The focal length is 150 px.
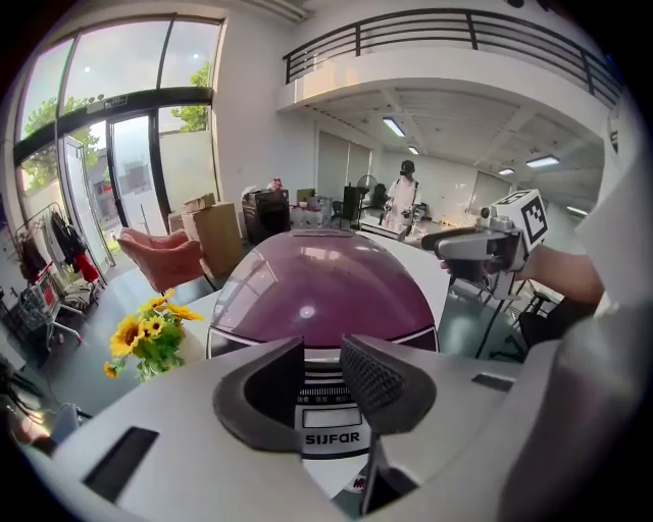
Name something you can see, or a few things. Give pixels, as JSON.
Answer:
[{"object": "cooker", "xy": [327, 286]}]

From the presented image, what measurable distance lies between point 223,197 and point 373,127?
433.2 centimetres

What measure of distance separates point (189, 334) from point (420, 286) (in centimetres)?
73.3

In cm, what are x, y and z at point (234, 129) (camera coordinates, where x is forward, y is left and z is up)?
(191.0, 147.4, 222.5)

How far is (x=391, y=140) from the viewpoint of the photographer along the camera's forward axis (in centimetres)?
417.9

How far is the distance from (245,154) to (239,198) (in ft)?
2.671

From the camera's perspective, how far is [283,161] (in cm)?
290.5

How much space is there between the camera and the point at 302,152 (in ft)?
10.303

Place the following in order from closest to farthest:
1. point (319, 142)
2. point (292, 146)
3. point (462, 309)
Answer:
point (462, 309), point (292, 146), point (319, 142)

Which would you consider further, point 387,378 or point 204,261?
point 204,261

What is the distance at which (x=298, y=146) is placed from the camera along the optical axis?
2985 millimetres

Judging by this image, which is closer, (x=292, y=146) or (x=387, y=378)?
(x=387, y=378)

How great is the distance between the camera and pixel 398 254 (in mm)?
758

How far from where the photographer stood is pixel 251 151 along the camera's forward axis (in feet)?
7.630

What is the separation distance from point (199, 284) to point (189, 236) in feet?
2.001

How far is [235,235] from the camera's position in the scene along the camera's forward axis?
1.847 metres

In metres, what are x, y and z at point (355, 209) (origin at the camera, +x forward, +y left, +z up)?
(4.545, -1.033, 1.613)

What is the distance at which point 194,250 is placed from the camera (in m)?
1.194
